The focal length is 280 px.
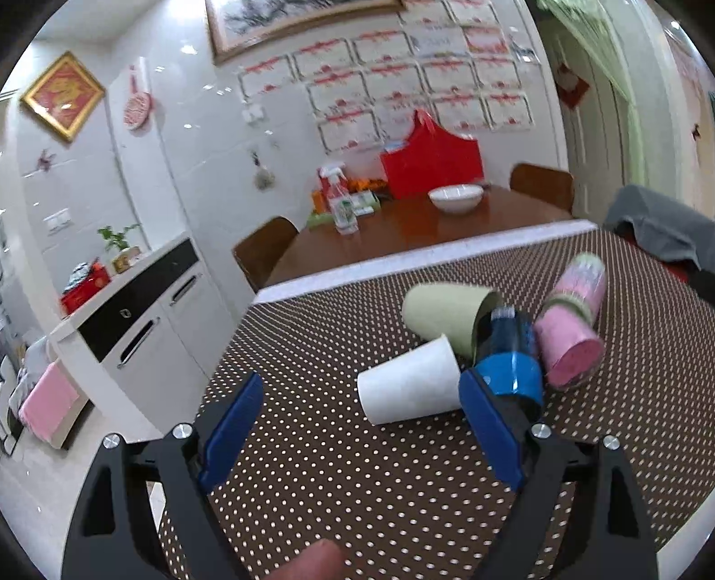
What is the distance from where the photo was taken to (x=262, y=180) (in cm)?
123.5

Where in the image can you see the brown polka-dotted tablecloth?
[358,493]

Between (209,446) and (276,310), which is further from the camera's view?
(276,310)

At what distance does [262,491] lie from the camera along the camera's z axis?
7.90 inches

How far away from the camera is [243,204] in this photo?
1288 mm

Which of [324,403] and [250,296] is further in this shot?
[250,296]

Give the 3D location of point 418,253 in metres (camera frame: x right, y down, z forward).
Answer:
(0.126, -0.077, 0.566)

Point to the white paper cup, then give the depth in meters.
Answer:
(410, 384), 0.214 meters

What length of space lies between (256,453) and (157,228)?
159.4 centimetres

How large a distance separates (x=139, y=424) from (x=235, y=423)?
1220 millimetres

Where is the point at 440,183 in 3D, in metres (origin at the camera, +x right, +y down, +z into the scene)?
(0.342, -0.446, 1.061)

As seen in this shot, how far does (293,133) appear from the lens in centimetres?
113.2

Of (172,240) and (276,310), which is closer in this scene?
(276,310)

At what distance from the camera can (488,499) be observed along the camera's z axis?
15.0 centimetres

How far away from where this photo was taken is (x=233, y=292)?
5.017ft

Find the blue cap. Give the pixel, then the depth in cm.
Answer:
(510, 357), 19.3 cm

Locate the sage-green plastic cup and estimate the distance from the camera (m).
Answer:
[442, 320], 0.272 m

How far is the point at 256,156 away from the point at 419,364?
1310 millimetres

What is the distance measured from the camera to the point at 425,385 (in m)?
0.21

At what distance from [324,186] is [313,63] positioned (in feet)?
2.09

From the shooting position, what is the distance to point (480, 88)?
3.248 feet

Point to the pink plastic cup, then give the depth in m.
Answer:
(568, 353), 0.183 m
